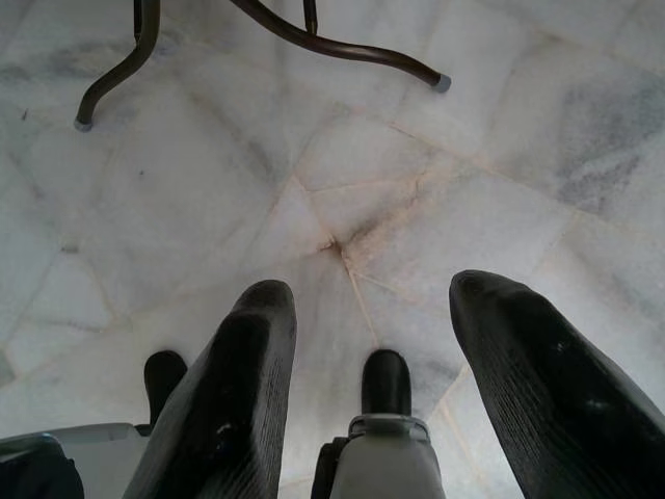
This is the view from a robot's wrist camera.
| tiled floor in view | yes |
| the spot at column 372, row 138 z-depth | 0.71 metres |
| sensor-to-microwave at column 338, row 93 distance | not in this picture |
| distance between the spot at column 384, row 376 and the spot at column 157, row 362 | 0.36 metres |
